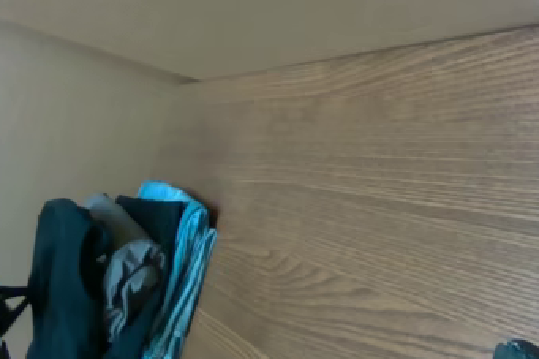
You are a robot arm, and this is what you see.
If the hand sits mid-frame, which side of it, right or left, has less room to spare because of the dark garment @ (73,238)? Format: JSON
Answer: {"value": "left"}
Which half of the picture (right or left) would you mask so that the dark garment @ (73,238) disappears? Format: JSON
Answer: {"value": "left"}
